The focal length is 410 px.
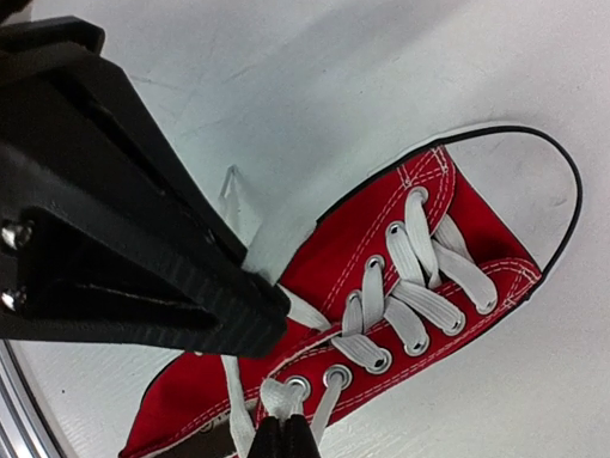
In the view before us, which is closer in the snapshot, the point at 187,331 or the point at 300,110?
the point at 187,331

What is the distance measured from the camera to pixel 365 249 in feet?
0.562

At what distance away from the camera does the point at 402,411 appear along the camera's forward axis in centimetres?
19.0

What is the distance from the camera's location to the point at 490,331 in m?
0.185

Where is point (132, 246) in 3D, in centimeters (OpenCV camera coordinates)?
(-3.4, 0.4, 7.6)

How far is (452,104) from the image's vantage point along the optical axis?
200 mm

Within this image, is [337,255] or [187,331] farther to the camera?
[337,255]

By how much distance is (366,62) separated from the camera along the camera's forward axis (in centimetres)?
21.3

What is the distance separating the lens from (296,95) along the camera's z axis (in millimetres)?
220

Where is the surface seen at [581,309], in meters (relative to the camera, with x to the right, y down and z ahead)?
(0.141, 0.041, 0.175)

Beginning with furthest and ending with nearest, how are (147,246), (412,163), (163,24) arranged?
(163,24) → (412,163) → (147,246)

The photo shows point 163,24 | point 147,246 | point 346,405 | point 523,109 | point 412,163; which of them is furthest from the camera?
point 163,24

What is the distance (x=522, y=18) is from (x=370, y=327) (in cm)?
19.3

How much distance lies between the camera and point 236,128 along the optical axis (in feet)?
0.741

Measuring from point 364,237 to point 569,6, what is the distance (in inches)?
7.62

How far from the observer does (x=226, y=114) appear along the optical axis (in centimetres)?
22.8

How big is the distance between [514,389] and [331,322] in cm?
10.4

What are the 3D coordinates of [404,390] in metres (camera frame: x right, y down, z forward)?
(0.050, 0.080, 0.191)

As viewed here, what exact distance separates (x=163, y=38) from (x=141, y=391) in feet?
0.750

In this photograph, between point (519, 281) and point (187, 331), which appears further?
point (519, 281)

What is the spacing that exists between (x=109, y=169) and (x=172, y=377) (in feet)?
0.446

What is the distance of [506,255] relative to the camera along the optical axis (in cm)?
14.6

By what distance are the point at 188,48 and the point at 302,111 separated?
0.304ft
